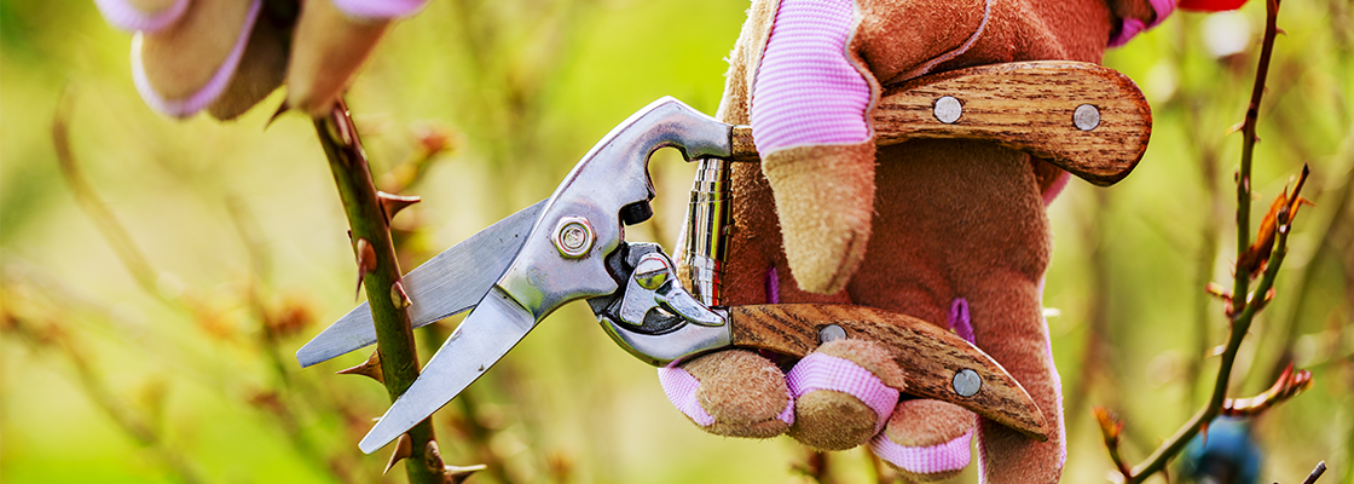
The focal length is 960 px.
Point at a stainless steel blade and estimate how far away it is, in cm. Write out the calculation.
Position in the image: (435, 284)
Edges: (302, 363), (543, 206)
Size in pixels = sqrt((543 - 302)^2 + (363 - 206)^2) = 288 px
Physical size: about 6.8 cm
Distance from the camera = focal length * physical size / size in pixels = 960 * 6.8 / 288 = 22.7 cm
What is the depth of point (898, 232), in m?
0.23
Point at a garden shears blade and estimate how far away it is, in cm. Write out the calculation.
Position in the image: (559, 252)
Edges: (368, 451), (692, 110)
Size in pixels = sqrt((692 - 368)^2 + (451 - 110)^2) = 470 px
Physical size: about 10.8 cm
Distance from the camera = focal length * physical size / size in pixels = 960 * 10.8 / 470 = 22.1 cm
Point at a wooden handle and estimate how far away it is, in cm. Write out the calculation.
Position in the image: (1018, 114)
Edges: (738, 126), (1149, 119)
Size in pixels = sqrt((1149 - 738)^2 + (126 - 119)^2) = 411 px
Physical size: about 8.8 cm
Distance from the camera = focal length * physical size / size in pixels = 960 * 8.8 / 411 = 20.6 cm
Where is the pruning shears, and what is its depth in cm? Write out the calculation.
Position in the image: (689, 320)
Edges: (296, 353), (1143, 144)
Size in pixels = sqrt((1143 - 296)^2 + (353 - 144)^2) = 872 px
Physical size: about 19.9 cm
Distance from the camera = focal length * physical size / size in pixels = 960 * 19.9 / 872 = 21.9 cm
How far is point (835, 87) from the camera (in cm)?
19.3
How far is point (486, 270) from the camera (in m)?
0.23
